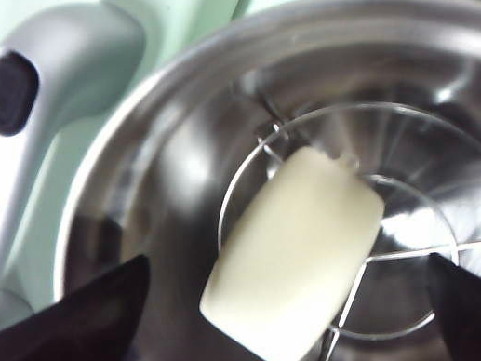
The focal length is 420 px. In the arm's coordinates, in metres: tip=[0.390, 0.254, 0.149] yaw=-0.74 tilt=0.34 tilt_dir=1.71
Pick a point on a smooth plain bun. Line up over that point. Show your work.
Smooth plain bun: at (293, 252)
Spot straight below the gripper: (290, 267)
Gap right in the image ≈ 0.003 m
Gap up in the image ≈ 0.008 m
Image right, in the arm's axes = (cos(yaw), sin(yaw)) = (cos(-0.74), sin(-0.74)) = (0.738, -0.674)
Image up, in the arm's axes = (-sin(yaw), cos(yaw)) = (0.674, 0.738)
Move = gap right × image right + gap up × image up = 0.003 × (0.738, -0.674) + 0.008 × (0.674, 0.738) = (0.008, 0.004) m
Goal = tip + move = (0.390, 0.254) + (0.008, 0.004) = (0.398, 0.258) m
Distance to move = √(0.008² + 0.004²) = 0.009 m
Already lined up (within 0.02 m)? 0.009 < 0.02, so yes
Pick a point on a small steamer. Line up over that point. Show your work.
Small steamer: at (373, 23)
Spot straight below the gripper: (290, 267)
Gap right in the image ≈ 0.021 m
Gap up in the image ≈ 0.068 m
Image right, in the arm's axes = (cos(yaw), sin(yaw)) = (cos(-0.74), sin(-0.74)) = (0.738, -0.674)
Image up, in the arm's axes = (-sin(yaw), cos(yaw)) = (0.674, 0.738)
Move = gap right × image right + gap up × image up = 0.021 × (0.738, -0.674) + 0.068 × (0.674, 0.738) = (0.061, 0.036) m
Goal = tip + move = (0.390, 0.254) + (0.061, 0.036) = (0.451, 0.290) m
Distance to move = √(0.061² + 0.036²) = 0.071 m
Already lined up (within 0.02 m)? 0.071 ≥ 0.02, so no
